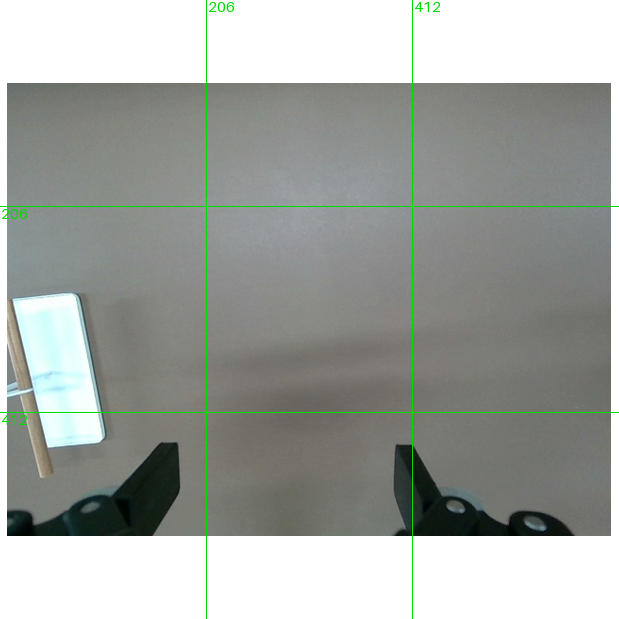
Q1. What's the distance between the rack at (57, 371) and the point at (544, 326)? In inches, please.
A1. The actual distance between the rack at (57, 371) and the point at (544, 326) is close to 29.6 in.

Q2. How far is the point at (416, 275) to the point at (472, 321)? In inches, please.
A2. Taking depth into account, the point at (416, 275) and the point at (472, 321) are 4.4 in apart.

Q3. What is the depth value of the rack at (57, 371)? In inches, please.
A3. The camera sees the rack at (57, 371) at a depth of 22.4 in.

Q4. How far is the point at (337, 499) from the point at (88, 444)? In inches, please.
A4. The direct distance between the point at (337, 499) and the point at (88, 444) works out to 16.3 in.

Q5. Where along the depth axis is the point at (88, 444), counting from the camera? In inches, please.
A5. The point at (88, 444) is at a depth of 23.1 in.

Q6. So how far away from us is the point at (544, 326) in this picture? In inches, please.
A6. By my estimate, the point at (544, 326) is 21.5 in from the camera.

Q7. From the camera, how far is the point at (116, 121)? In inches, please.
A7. The estimated depth of the point at (116, 121) from the camera is 20.4 in.

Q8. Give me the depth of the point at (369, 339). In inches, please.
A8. The point at (369, 339) appears at a camera distance of 21.8 in.

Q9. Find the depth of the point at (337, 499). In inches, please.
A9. The distance between the lens and the point at (337, 499) is 23.3 in.

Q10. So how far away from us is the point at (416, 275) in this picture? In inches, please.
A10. In camera coordinates, the point at (416, 275) has a depth of 21.2 in.

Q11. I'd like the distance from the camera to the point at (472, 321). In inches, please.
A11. The point at (472, 321) appears at a camera distance of 21.5 in.

